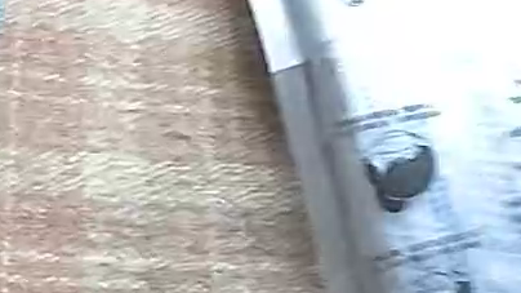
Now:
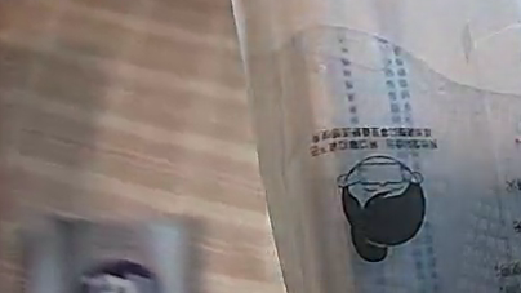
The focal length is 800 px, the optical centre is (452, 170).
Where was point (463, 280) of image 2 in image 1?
moved
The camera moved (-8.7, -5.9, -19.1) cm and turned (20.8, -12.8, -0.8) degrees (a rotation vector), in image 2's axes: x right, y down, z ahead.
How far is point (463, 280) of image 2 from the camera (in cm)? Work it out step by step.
In image 1: it moved, so can't triangulate
Estimated depth: about 12.8 cm
